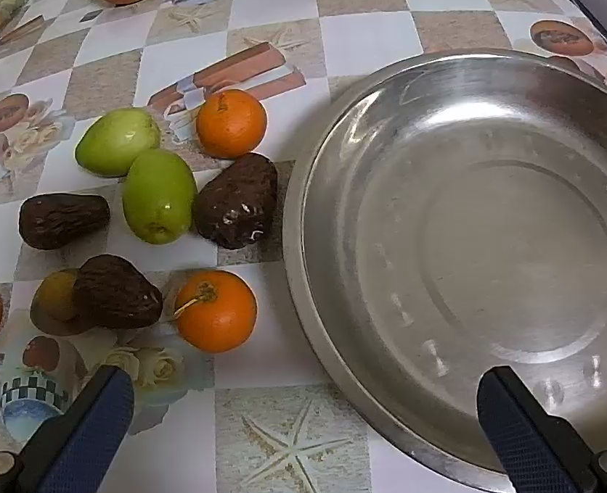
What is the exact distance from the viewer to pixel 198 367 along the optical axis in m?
0.20

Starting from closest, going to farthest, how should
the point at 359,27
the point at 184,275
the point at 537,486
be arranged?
1. the point at 537,486
2. the point at 184,275
3. the point at 359,27

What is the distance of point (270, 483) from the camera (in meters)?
0.17

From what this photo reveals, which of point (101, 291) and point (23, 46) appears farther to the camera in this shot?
point (23, 46)

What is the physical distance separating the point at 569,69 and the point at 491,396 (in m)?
0.22

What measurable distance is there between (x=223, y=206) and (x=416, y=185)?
10.1 centimetres

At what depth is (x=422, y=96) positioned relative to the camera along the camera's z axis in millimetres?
235

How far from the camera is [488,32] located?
0.27 metres

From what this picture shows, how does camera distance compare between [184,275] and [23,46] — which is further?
[23,46]

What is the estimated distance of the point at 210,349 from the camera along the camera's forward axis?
0.18 m

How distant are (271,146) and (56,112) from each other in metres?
0.18

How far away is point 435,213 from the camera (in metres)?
0.22

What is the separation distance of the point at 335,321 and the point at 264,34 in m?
0.21

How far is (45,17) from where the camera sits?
1.237ft

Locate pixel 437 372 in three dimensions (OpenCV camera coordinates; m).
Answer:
(0.059, 0.055, 0.185)

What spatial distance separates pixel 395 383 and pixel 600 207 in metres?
0.15

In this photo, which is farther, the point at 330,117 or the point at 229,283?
the point at 330,117

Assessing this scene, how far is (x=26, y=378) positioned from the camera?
0.20 m

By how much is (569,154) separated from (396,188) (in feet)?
0.37

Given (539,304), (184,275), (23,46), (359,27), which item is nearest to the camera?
(539,304)

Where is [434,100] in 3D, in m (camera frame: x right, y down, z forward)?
(0.075, -0.083, 0.237)

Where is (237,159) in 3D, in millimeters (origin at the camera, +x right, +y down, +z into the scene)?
(-34, -45, 226)

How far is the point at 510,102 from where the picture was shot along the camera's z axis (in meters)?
0.24
